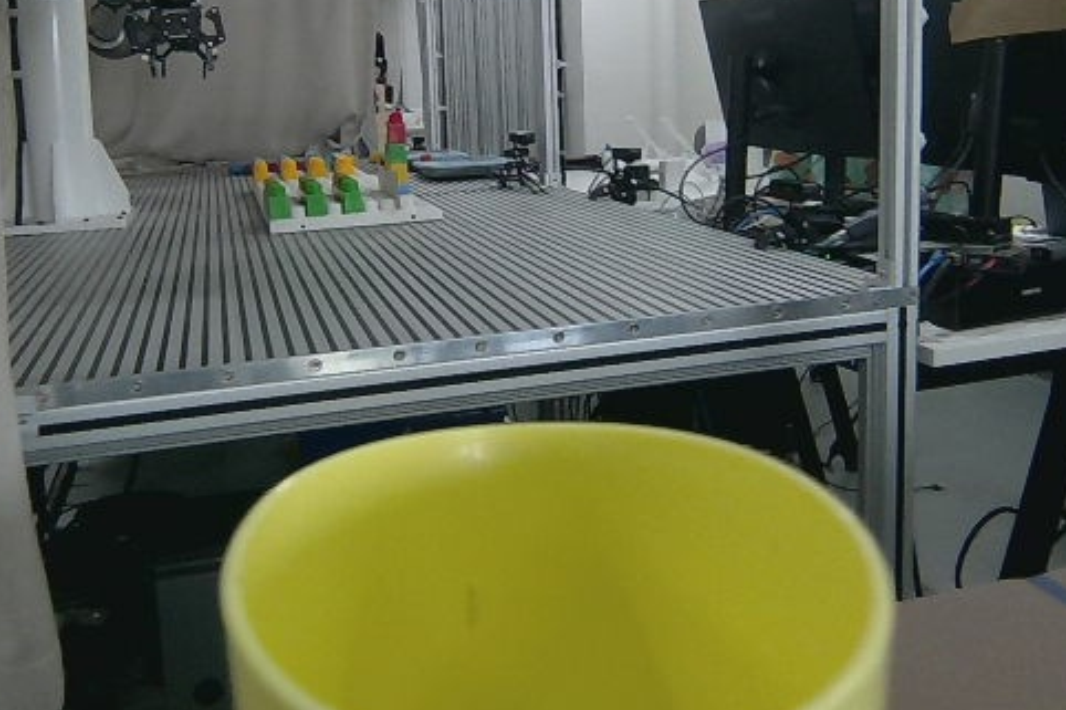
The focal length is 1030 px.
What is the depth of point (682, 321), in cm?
118.0
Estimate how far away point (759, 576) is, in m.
0.141
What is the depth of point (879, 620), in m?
0.111
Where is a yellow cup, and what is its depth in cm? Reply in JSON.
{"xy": [359, 573], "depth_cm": 14.4}
